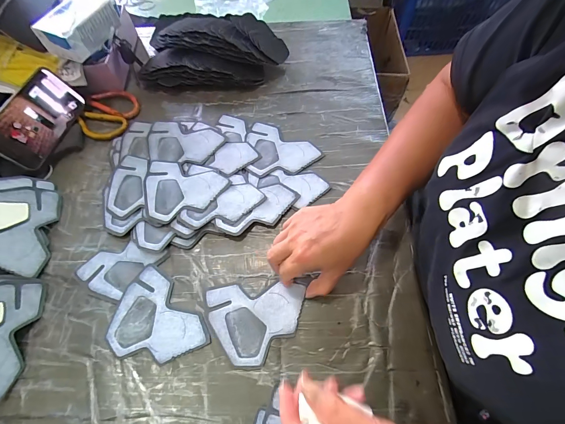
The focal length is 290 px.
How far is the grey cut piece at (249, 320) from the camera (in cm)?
35.3
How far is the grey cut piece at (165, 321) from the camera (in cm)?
35.8
